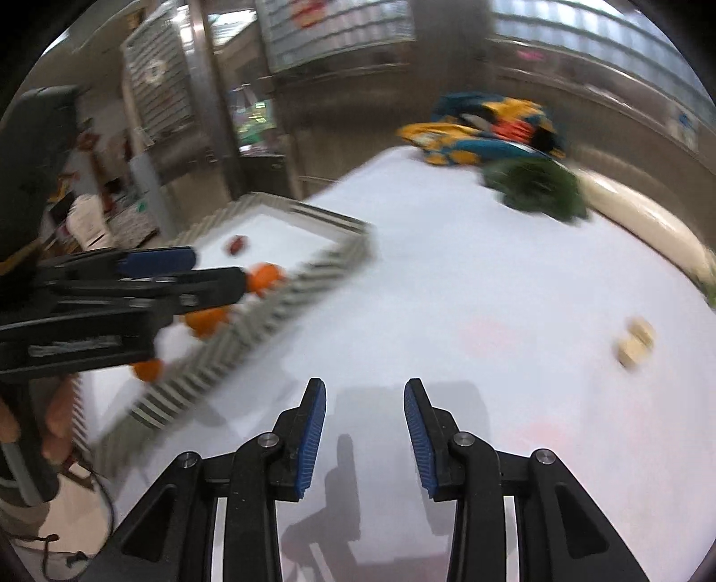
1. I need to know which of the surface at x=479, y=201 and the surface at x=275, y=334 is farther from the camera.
The surface at x=479, y=201.
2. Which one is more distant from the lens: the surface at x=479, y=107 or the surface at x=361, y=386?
The surface at x=479, y=107.
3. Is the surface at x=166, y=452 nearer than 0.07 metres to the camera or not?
No.
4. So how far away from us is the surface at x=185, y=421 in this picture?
0.165 metres.
